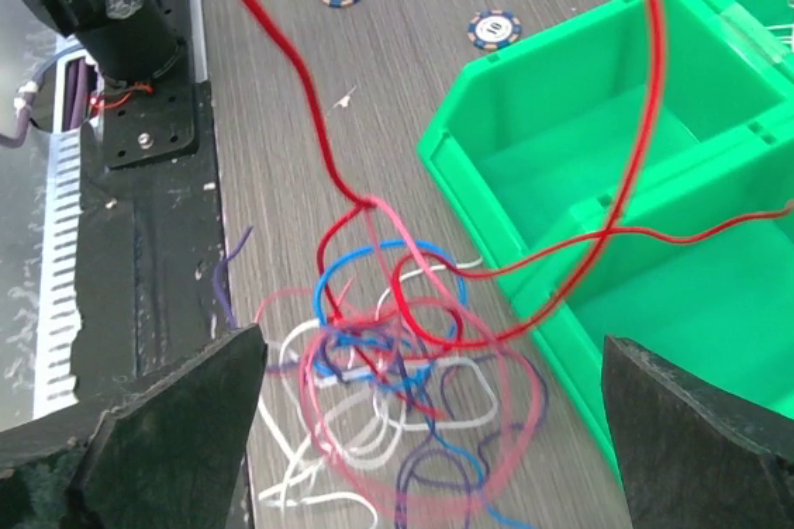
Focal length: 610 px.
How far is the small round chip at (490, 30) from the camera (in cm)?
47.2
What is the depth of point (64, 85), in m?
0.49
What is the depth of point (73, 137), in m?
0.47
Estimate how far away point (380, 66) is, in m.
0.46
